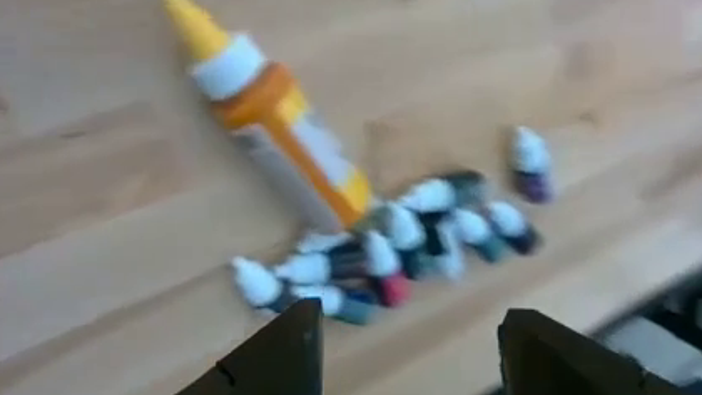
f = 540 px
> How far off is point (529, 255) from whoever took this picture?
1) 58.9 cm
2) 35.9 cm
2
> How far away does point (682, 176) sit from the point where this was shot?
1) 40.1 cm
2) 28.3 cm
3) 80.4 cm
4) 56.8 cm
1
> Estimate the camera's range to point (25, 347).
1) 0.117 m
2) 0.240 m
2
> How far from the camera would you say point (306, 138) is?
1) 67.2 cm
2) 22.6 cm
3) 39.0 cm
2
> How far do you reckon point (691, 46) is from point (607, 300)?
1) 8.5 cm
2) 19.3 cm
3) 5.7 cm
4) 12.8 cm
2
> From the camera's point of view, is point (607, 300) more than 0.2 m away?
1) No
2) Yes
2
